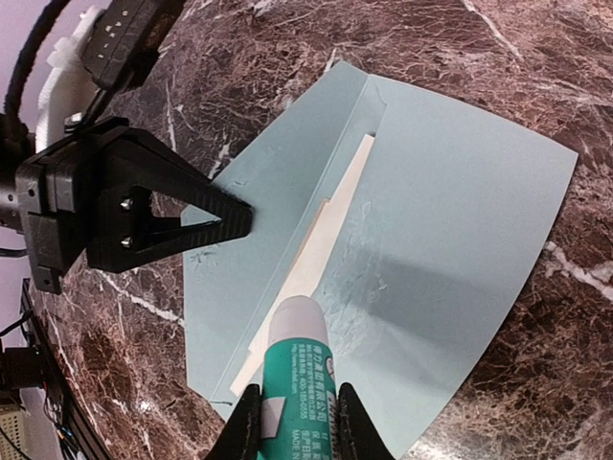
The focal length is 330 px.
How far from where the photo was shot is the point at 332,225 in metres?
0.157

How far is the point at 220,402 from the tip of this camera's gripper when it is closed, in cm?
11.7

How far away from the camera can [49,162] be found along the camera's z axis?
0.102 m

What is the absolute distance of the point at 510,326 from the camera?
0.371ft

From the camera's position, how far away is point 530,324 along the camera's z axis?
10.9 cm

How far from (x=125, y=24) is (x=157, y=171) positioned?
6.6 cm

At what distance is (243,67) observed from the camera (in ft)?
0.708

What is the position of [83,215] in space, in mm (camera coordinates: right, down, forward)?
(-99, -7, 130)

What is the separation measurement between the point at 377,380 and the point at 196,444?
0.488ft

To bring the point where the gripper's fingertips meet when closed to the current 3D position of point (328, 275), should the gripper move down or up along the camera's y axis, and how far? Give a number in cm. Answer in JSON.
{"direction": "up", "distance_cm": 3.1}

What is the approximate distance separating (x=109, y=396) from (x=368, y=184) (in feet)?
1.011

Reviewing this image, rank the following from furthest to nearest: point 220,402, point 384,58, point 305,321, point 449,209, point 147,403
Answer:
point 147,403 → point 220,402 → point 384,58 → point 449,209 → point 305,321

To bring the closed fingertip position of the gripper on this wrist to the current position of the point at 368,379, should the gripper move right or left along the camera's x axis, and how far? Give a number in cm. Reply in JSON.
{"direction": "right", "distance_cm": 3.2}

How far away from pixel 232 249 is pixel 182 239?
0.088 ft

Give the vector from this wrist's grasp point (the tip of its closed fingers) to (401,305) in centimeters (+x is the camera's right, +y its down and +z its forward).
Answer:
(4.4, -2.0, 4.0)

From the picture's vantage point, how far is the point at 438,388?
12.2 centimetres

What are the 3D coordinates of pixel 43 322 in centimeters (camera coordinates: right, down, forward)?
(-39.3, 14.2, 38.9)

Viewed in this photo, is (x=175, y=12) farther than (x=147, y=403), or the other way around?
(x=147, y=403)

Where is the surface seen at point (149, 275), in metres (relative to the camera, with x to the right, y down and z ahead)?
(-0.116, 0.035, 0.238)

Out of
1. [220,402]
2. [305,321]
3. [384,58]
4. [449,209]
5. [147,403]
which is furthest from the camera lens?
[147,403]

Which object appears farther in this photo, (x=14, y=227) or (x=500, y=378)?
(x=14, y=227)

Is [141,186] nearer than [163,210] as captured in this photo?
Yes

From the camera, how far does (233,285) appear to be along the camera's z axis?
0.573ft

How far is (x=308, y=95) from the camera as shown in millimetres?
159

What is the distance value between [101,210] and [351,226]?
0.119 meters

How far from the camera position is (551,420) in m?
0.095

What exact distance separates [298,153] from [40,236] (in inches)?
5.01
